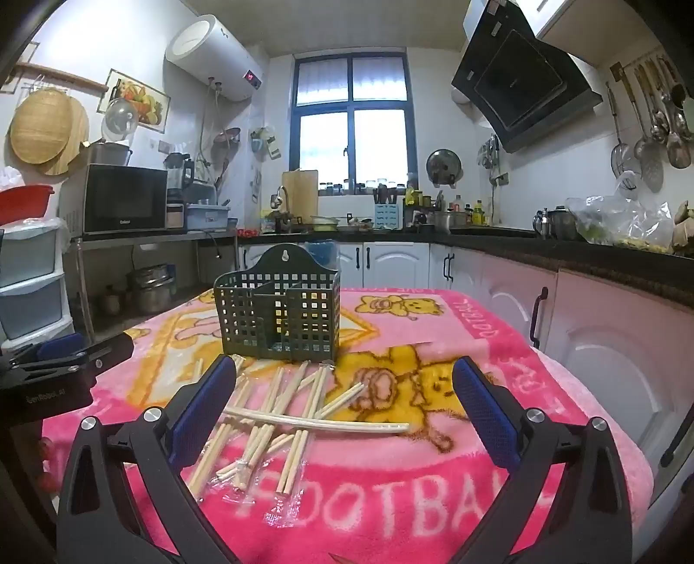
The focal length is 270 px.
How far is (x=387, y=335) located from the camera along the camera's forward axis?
0.46 m

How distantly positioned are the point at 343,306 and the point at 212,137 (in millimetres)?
1943

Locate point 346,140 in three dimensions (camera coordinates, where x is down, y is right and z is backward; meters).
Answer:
(-1.296, 0.020, -2.151)

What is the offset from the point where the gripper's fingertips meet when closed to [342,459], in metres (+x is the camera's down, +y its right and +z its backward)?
(0.105, -0.002, -0.053)

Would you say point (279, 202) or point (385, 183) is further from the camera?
point (385, 183)

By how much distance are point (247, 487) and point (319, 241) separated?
1.54 metres

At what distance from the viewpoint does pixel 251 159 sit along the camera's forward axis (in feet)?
6.45

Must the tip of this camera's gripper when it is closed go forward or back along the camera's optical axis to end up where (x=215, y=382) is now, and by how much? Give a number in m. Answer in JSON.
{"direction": "back", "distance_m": 0.043}

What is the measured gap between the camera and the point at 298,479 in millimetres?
158

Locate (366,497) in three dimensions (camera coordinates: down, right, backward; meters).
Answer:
(0.149, 0.016, -0.142)

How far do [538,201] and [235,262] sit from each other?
1.91m

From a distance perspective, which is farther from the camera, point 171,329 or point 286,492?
point 171,329

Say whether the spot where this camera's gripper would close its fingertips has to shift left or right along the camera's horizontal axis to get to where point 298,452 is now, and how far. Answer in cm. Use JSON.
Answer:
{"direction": "left", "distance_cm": 3.8}

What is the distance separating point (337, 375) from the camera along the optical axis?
32.6 centimetres

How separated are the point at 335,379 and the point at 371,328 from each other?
190mm

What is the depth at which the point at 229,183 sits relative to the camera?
1.90 metres

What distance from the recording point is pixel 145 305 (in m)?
0.95

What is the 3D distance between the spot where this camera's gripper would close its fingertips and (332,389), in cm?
18.8

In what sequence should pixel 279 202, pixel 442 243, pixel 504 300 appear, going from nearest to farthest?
pixel 504 300 → pixel 442 243 → pixel 279 202

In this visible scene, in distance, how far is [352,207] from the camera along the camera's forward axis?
6.975ft

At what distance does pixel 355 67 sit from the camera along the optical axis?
201.3 cm

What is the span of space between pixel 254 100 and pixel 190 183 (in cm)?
124.1

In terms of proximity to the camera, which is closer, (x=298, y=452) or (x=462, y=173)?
(x=298, y=452)

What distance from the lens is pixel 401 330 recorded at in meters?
0.48

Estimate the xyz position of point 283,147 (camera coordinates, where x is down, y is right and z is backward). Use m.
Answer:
(-1.233, -0.549, -2.126)

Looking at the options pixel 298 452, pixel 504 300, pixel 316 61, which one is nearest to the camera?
pixel 298 452

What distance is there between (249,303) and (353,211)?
1.89m
